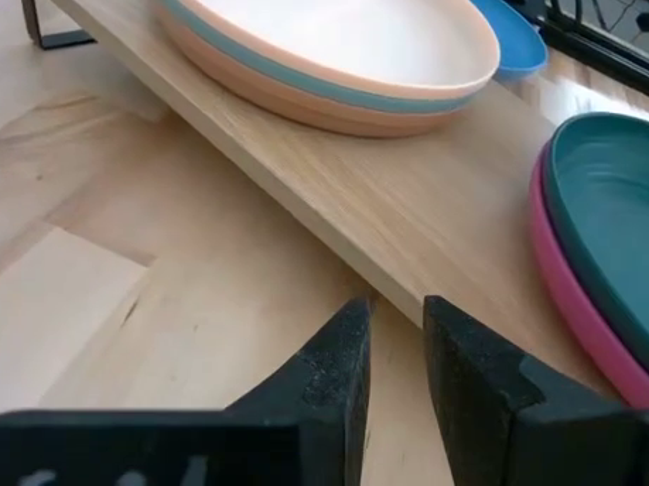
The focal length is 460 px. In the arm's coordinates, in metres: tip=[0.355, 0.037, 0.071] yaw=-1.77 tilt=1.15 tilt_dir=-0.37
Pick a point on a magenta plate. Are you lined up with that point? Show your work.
Magenta plate: pixel (584, 335)
Going straight down, the gripper lands at: (308, 433)
Offset right in the image ≈ 0.078 m
Offset up in the image ≈ 0.022 m
Image right, in the arm's axes = (cos(yaw), sin(yaw)) = (cos(-1.77), sin(-1.77)) = (-0.198, -0.980)
Image up, in the arm's axes = (-sin(yaw), cos(yaw)) = (0.980, -0.198)
Move = offset right × image right + offset up × image up = 0.078 × (-0.198, -0.980) + 0.022 × (0.980, -0.198) = (0.006, -0.081) m
New position = tip + move = (0.355, 0.037) + (0.006, -0.081) = (0.361, -0.044) m
Length of the move = √(0.006² + (-0.081)²) = 0.081 m
Lined up (within 0.02 m)? 0.081 ≥ 0.02, so no
